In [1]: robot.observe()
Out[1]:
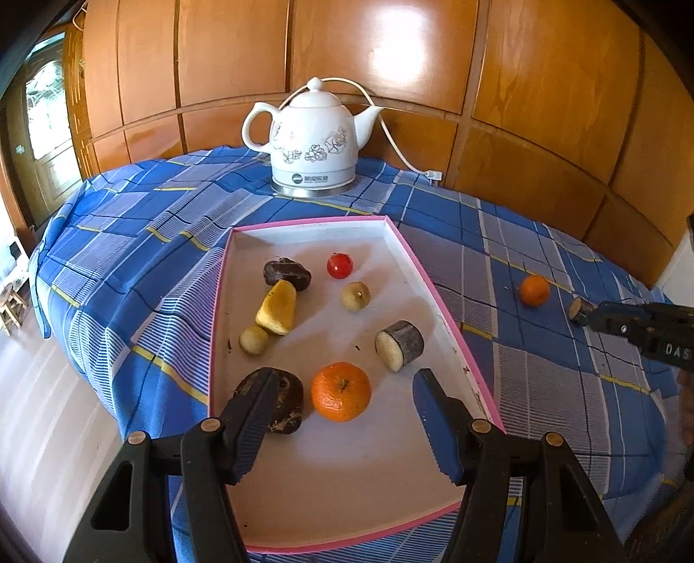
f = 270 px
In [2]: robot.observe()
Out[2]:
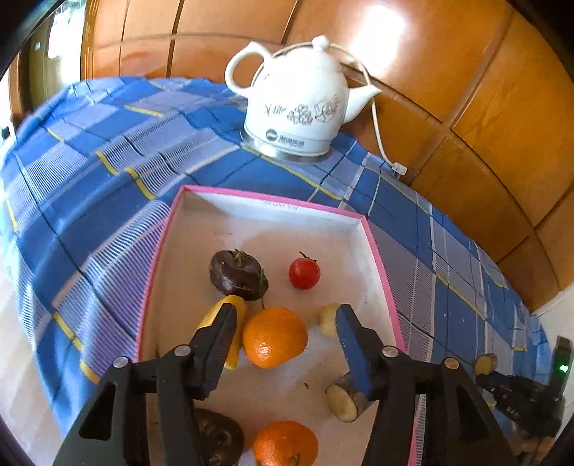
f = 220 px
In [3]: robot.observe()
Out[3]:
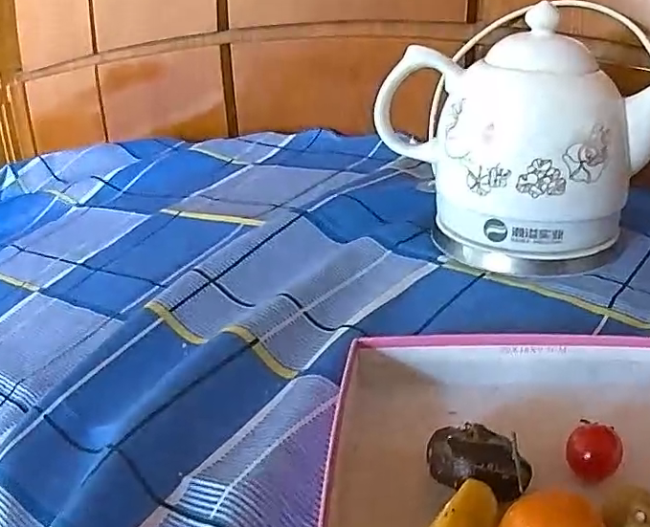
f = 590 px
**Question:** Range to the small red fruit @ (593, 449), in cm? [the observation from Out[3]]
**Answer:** 22.1

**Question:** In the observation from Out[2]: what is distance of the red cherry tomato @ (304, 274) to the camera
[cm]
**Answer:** 17.2

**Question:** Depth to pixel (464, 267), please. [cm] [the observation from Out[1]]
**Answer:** 30.8

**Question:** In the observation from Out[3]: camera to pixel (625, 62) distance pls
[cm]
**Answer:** 49.1

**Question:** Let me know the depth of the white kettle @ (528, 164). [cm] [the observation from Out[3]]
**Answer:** 37.4

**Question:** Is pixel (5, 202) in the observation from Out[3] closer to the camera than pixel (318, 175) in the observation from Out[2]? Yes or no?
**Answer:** no

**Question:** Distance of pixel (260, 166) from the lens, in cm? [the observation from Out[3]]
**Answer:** 70.5

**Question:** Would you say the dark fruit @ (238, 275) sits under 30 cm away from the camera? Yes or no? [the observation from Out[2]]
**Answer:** yes

